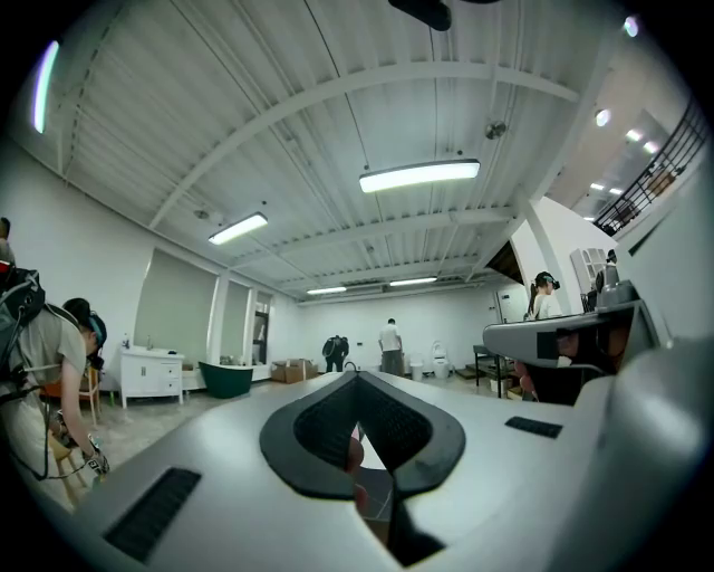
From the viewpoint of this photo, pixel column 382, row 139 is 1.29 metres away.
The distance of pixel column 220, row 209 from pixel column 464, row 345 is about 6.50 metres.
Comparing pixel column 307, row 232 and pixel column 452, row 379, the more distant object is pixel column 452, row 379.
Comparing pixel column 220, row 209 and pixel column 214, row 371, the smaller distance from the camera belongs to pixel column 220, row 209.
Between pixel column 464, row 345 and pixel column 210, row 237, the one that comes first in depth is pixel column 210, row 237.
